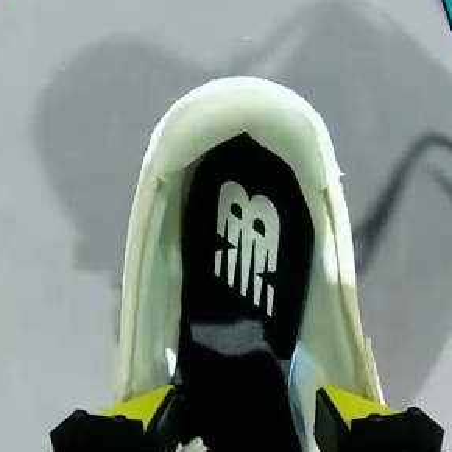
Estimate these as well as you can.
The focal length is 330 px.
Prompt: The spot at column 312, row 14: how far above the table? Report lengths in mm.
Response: 0 mm

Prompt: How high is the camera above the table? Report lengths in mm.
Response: 193 mm

